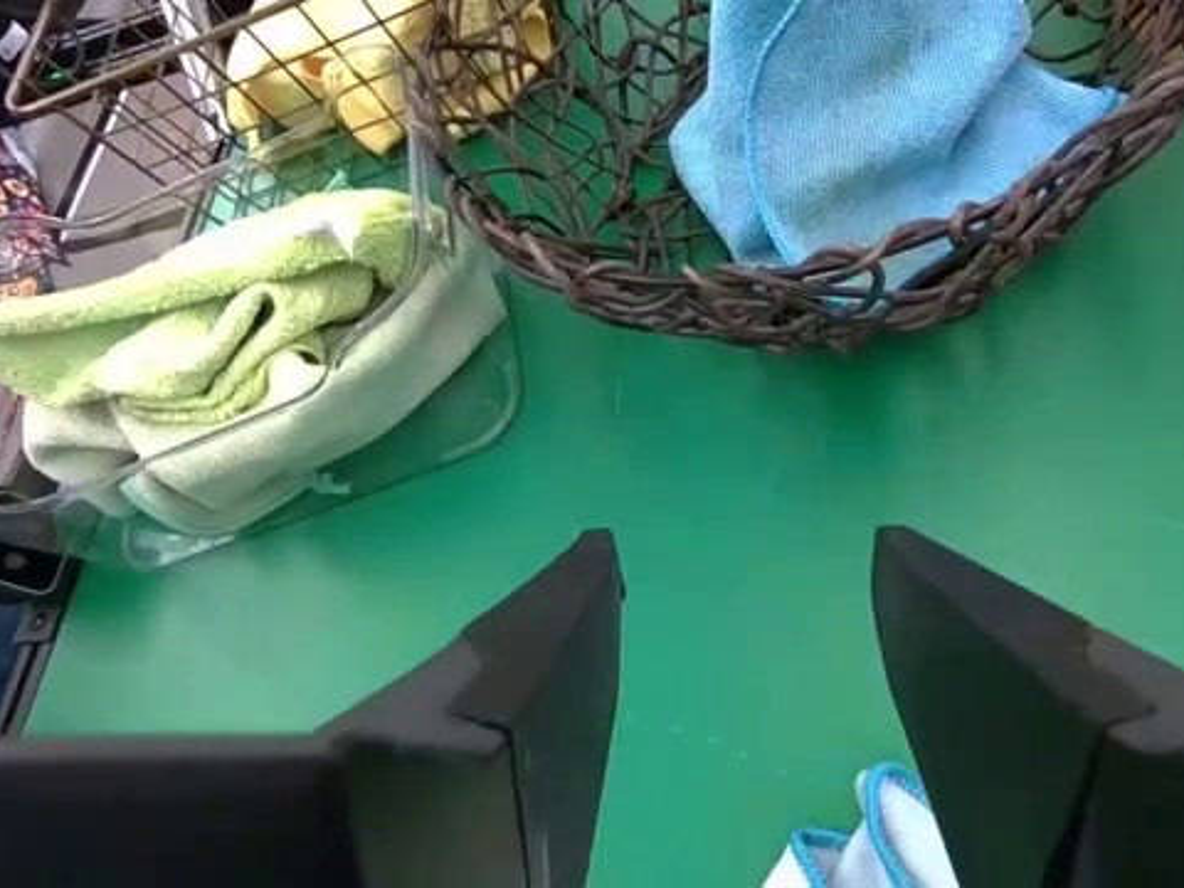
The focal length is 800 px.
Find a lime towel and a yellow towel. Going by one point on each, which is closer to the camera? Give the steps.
Lime towel: pixel (166, 336), depth ≈ 32.8 cm
Yellow towel: pixel (309, 57), depth ≈ 45.9 cm
Comparison: 32.8 < 45.9
Answer: lime towel
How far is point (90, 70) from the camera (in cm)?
66.4
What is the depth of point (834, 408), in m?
0.329
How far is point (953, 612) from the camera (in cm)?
8.0
